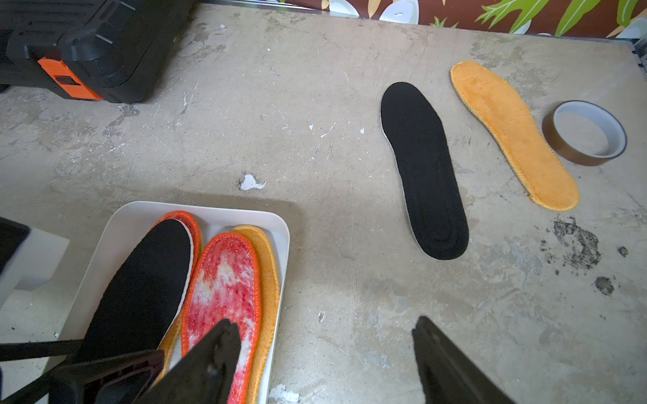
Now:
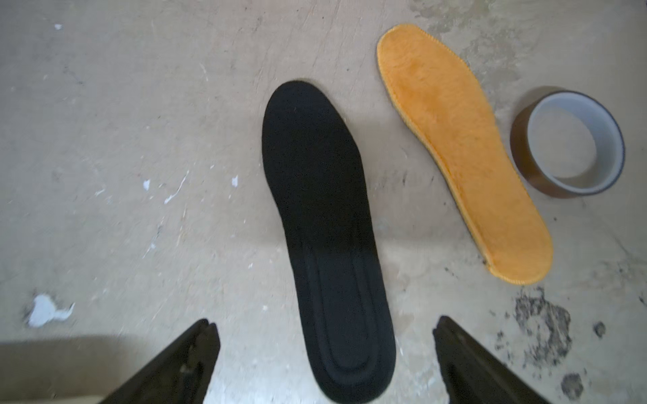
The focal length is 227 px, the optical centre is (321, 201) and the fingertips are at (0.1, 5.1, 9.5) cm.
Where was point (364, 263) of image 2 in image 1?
[446, 181]
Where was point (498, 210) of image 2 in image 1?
[536, 163]
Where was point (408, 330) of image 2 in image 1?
[475, 228]
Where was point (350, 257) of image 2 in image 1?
[437, 177]
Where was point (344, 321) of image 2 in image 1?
[434, 212]
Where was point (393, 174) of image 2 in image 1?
[462, 138]
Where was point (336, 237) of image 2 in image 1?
[428, 165]
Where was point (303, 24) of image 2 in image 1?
[404, 57]
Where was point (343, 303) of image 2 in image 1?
[433, 201]
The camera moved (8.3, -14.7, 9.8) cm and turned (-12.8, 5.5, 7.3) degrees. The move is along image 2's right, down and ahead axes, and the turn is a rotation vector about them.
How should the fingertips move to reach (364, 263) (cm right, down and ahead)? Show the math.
Same point in image 1: (446, 181)
Lens distortion: small
Corrected for the turn = (446, 181) rotated by (12.8, -5.5, -7.3) degrees = (418, 115)
Parallax in y = 115 - 263 = -148 px
Pixels from centre = 115 - 201 = -86 px
Depth = (focal length * move down - pixels from centre * move ahead) / parallax = (227 * (-14.7) - (-86) * 9.8) / (-148) = (-3336.9 - (-842.8)) / (-148) = -2494.1 / (-148) = 16.9 cm
Right of the camera ≈ 3.1 cm
Down from the camera ≈ 4.3 cm
From the fingertips = (right, down, depth) - fingertips = (3.1, 4.3, 16.9) - (0.1, 5.1, 9.5) = (3.0, -0.8, 7.4) cm
Between the fingers? no
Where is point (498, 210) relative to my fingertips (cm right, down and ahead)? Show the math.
Same point in image 1: (536, 163)
Lens distortion: small
Corrected for the turn = (536, 163) rotated by (12.8, -5.5, -7.3) degrees = (503, 87)
Parallax in y = 87 - 210 = -123 px
Pixels from centre = 87 - 201 = -114 px
Depth = (focal length * move down - pixels from centre * move ahead) / parallax = (227 * (-14.7) - (-114) * 9.8) / (-123) = (-3336.9 - (-1117.2)) / (-123) = -2219.7 / (-123) = 18.0 cm
Right of the camera = (x - centre x) * depth / focal length = (498 - 321) * 18.0 / 227 = 14.0 cm
Down from the camera = (y - centre y) * depth / focal length = (210 - 201) * 18.0 / 227 = 0.7 cm
From the fingertips = (right, down, depth) - fingertips = (14.0, 0.7, 18.0) - (0.1, 5.1, 9.5) = (13.9, -4.4, 8.5) cm
Between the fingers? no
